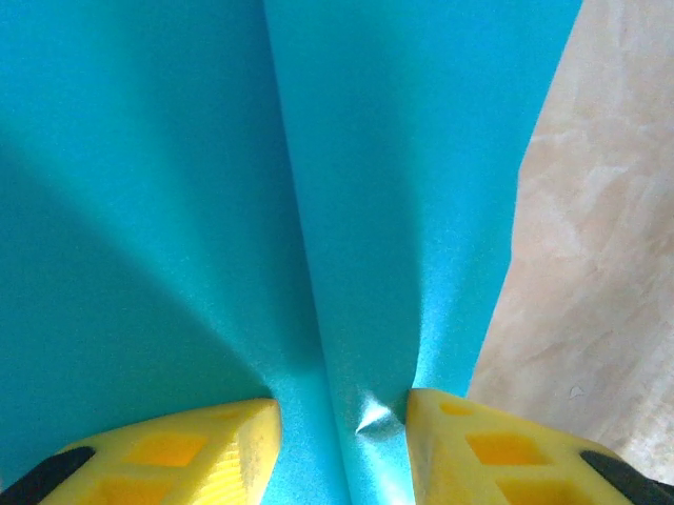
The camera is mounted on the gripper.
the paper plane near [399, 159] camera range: 75 millimeters.
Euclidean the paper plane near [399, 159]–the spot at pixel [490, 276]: 39 millimeters.
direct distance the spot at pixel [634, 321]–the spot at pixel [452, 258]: 104 millimeters.
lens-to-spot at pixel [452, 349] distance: 100 millimeters.
